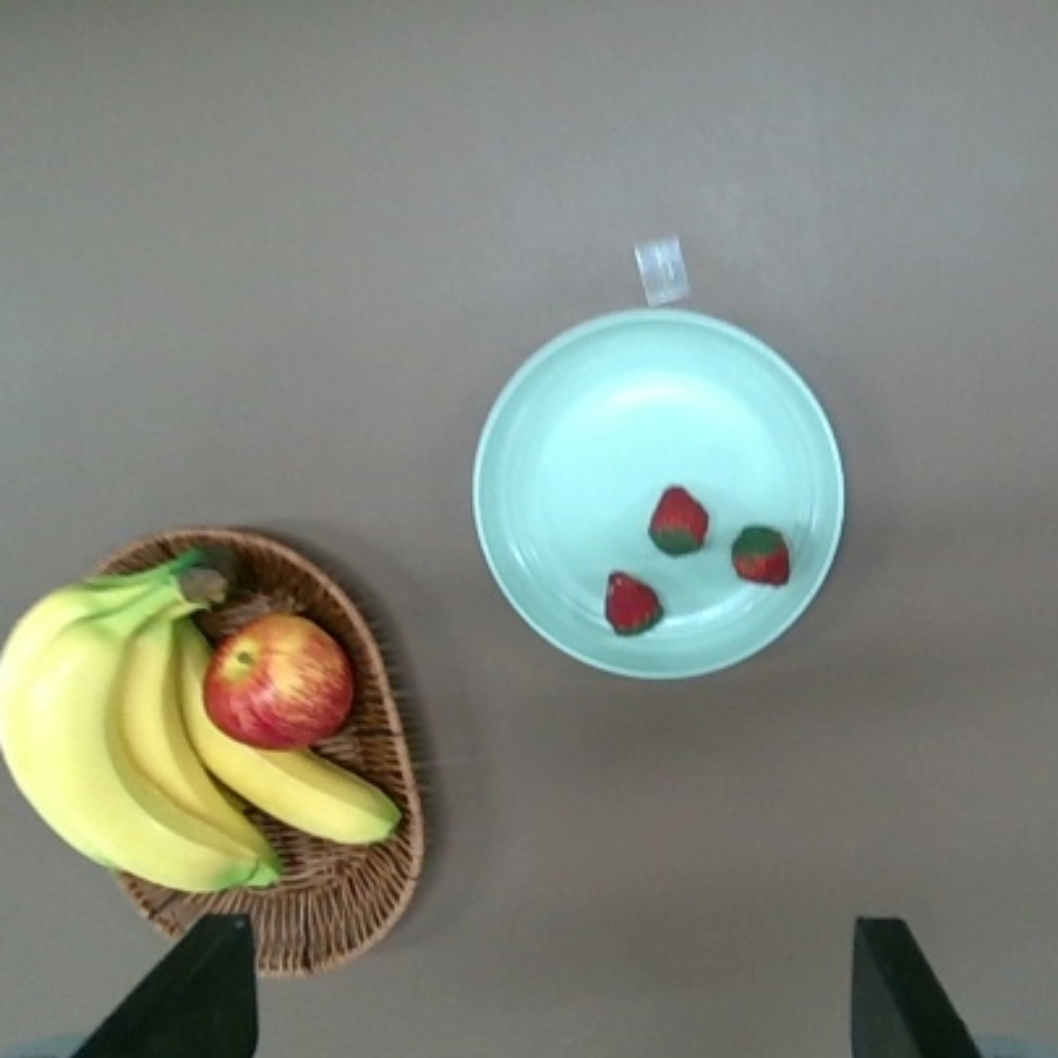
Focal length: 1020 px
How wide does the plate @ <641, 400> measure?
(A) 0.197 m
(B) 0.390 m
(A)
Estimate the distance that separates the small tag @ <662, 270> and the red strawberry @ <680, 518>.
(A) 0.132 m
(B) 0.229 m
(A)
